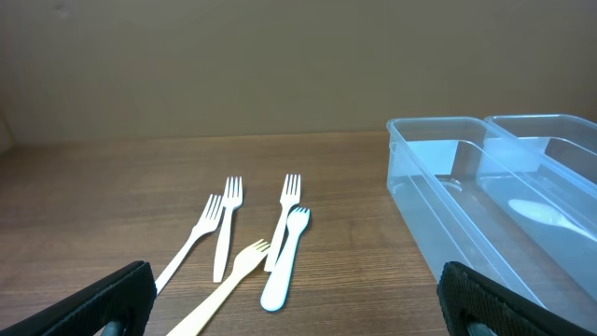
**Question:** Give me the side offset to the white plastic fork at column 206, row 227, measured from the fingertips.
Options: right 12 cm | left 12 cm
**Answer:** left 12 cm

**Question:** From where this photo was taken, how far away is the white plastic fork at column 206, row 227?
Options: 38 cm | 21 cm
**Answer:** 38 cm

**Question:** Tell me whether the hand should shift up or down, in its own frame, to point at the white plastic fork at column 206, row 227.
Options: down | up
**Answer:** down

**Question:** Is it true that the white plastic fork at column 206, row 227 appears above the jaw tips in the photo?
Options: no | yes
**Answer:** yes

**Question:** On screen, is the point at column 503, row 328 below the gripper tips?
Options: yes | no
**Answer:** yes

